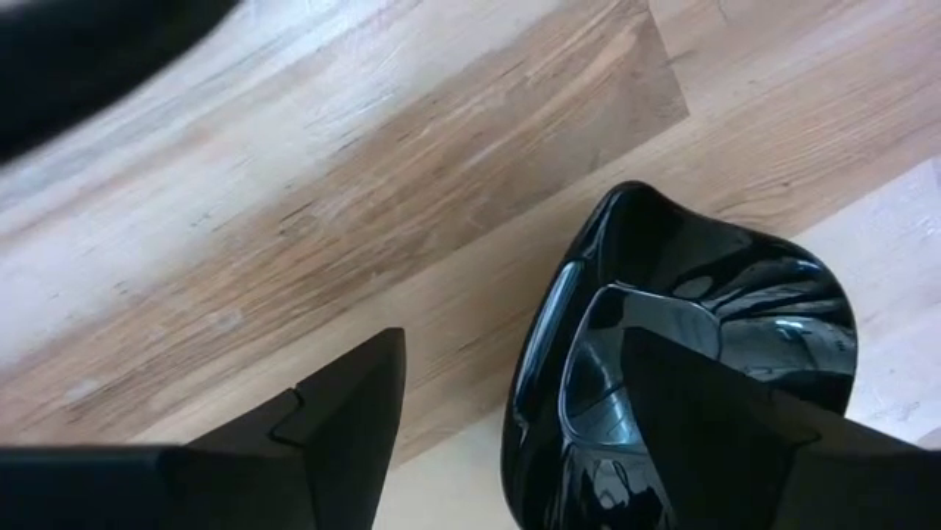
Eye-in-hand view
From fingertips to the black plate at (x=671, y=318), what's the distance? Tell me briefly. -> Measured from the fingertips, the black plate at (x=671, y=318) is 0.034 m away.
